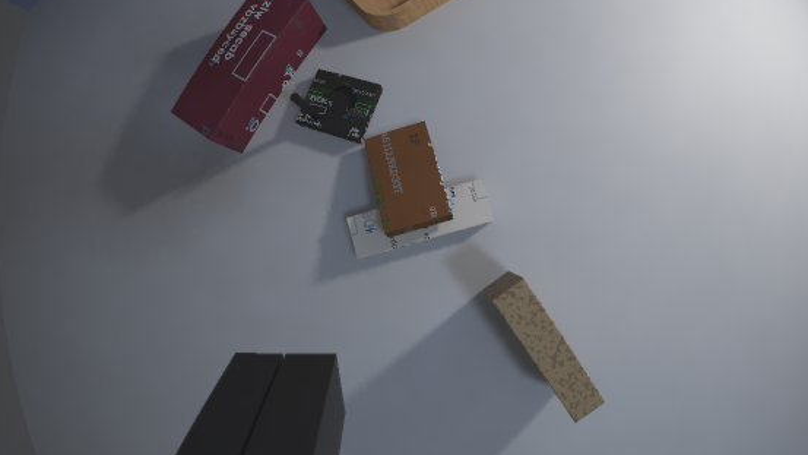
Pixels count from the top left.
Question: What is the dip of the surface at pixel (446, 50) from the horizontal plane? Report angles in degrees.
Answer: 0

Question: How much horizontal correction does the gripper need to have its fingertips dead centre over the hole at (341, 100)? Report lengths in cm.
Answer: 17.9

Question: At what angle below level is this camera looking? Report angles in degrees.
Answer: 82

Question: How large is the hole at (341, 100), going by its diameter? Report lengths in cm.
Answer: 2.8

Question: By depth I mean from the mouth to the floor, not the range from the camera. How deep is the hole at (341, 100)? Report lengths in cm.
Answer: 0.4

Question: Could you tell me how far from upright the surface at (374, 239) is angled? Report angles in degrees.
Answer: 90

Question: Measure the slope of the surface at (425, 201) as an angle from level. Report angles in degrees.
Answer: 15

